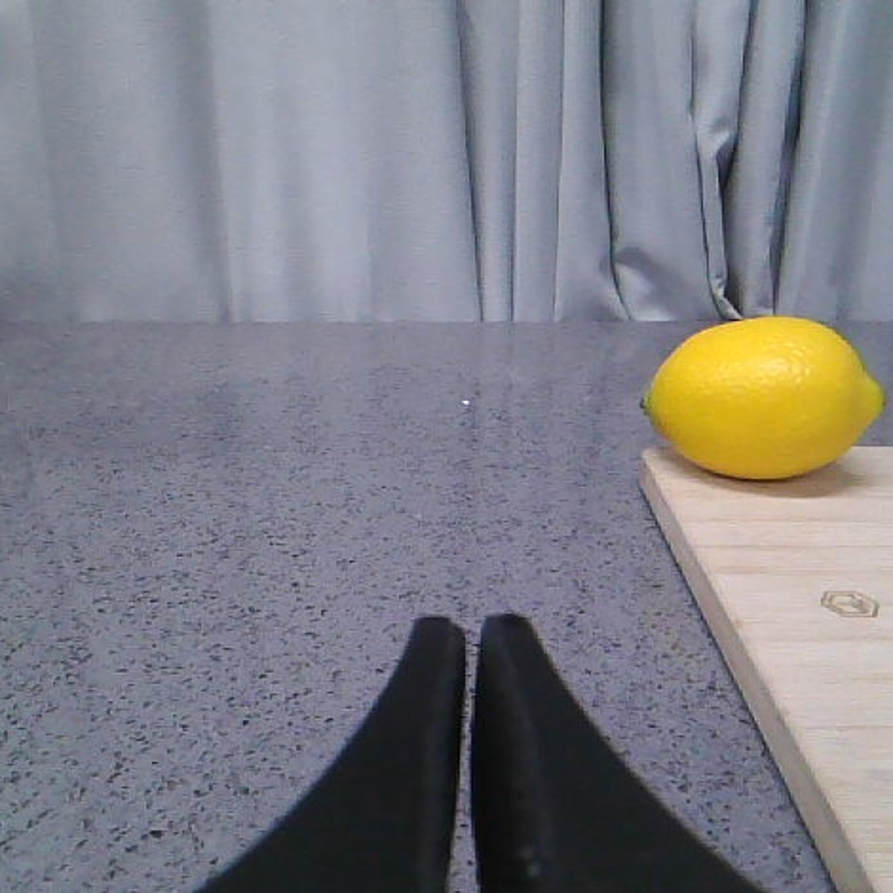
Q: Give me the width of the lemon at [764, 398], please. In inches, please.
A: 2.9 inches
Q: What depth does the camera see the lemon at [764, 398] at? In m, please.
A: 0.359 metres
